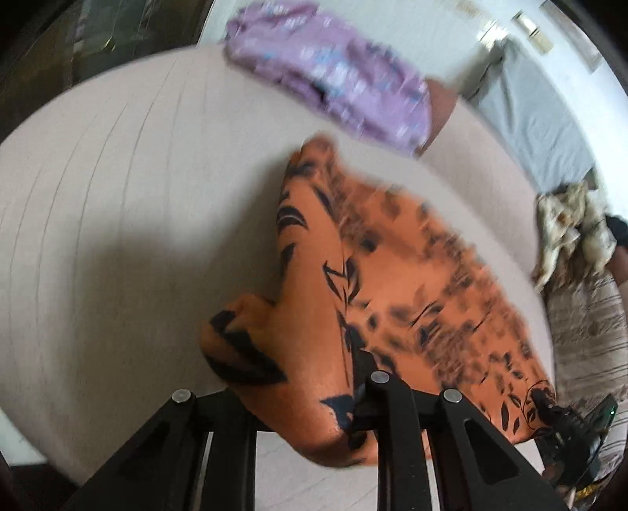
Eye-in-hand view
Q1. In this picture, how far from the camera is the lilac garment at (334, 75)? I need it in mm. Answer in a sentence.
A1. Along the camera's viewing axis, the lilac garment at (334, 75) is 304 millimeters out.

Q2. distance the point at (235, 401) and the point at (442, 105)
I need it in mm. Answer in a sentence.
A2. Taking depth into account, the point at (235, 401) and the point at (442, 105) are 680 millimeters apart.

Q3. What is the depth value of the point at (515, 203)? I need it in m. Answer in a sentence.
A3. Measured from the camera, the point at (515, 203) is 0.493 meters away.

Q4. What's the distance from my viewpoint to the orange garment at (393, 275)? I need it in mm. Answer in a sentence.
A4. Looking through the camera, the orange garment at (393, 275) is about 176 millimeters away.

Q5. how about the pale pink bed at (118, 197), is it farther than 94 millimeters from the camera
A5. yes

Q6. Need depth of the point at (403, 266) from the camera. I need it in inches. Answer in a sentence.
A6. Measured from the camera, the point at (403, 266) is 7.4 inches away.

